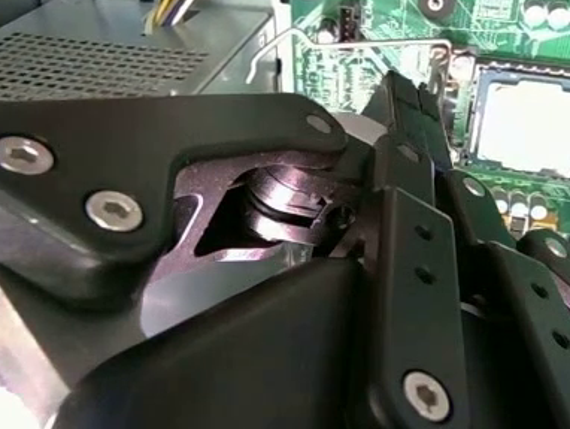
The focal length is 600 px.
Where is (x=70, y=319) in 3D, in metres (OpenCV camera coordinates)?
(-0.026, 0.013, 0.076)

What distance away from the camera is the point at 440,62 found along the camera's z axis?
0.20m

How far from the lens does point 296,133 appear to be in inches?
4.46

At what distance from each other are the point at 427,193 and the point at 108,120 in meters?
0.06

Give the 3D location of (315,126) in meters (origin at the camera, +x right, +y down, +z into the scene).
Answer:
(0.006, -0.018, 0.119)

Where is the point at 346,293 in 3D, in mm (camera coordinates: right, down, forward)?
(9, 12, 88)

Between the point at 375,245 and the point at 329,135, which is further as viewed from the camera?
the point at 329,135

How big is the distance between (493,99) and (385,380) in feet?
0.50

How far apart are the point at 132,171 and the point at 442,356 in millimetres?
49

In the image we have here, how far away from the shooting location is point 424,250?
93 millimetres

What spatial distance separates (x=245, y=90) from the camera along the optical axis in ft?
0.67

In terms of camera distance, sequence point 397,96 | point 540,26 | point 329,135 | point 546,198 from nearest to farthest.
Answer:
point 329,135
point 397,96
point 540,26
point 546,198

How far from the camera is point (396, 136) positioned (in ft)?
0.43

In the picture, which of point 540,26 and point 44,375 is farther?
point 540,26

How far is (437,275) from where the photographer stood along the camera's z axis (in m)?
0.09

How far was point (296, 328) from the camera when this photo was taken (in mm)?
79

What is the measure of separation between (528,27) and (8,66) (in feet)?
0.53

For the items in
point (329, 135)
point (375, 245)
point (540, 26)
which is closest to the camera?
point (375, 245)

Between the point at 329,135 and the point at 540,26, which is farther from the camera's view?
the point at 540,26

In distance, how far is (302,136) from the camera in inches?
4.46

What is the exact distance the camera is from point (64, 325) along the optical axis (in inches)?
2.94

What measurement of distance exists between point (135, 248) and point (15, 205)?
0.01 m
